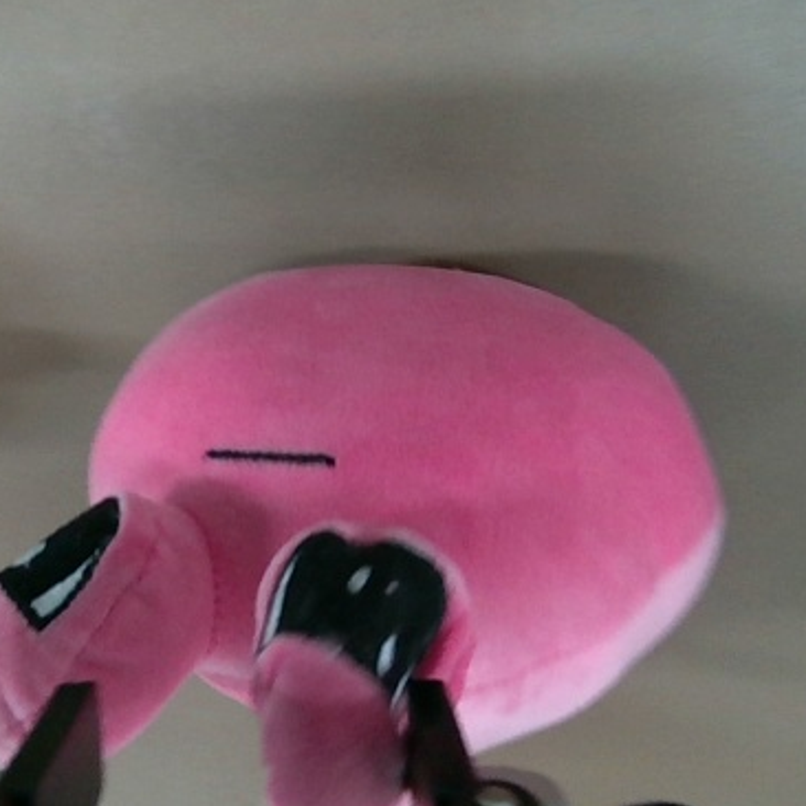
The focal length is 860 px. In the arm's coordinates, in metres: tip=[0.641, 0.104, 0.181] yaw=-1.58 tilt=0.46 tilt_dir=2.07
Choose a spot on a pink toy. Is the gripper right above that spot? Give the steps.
Pink toy: at (377, 476)
Where the gripper would land: (461, 421)
Error right in the picture ≈ 0.008 m, ignoring height (the point only appears left of the landing spot because of the viewpoint)
Error up in the picture ≈ 0.030 m, ignoring height (the point only appears below the landing spot because of the viewpoint)
Picture right, in the arm's axes = (cos(yaw), sin(yaw)) = (cos(-1.58), sin(-1.58)) = (-0.009, -1.000)
Picture up, in the arm's axes = (-sin(yaw), cos(yaw)) = (1.000, -0.009)
Move = error right · picture right + error up · picture up = 0.008 · (-0.009, -1.000) + 0.030 · (1.000, -0.009) = (0.030, -0.008) m
New position = tip + move = (0.641, 0.104) + (0.030, -0.008) = (0.671, 0.096) m
Length of the move = √(0.030² + (-0.008)²) = 0.031 m
Lined up (within 0.02 m)? 0.031 ≥ 0.02, so no
